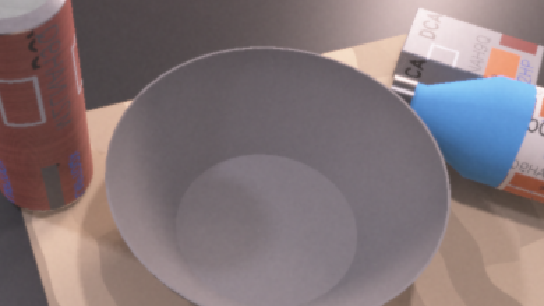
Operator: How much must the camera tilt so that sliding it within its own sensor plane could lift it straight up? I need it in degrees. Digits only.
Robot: 51
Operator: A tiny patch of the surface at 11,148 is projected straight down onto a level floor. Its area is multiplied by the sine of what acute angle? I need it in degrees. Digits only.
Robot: 0
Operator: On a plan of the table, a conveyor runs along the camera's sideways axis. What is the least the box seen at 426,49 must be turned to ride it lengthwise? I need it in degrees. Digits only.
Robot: 20
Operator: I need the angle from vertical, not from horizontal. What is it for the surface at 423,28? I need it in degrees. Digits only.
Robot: 90
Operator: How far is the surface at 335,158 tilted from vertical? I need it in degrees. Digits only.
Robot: 39
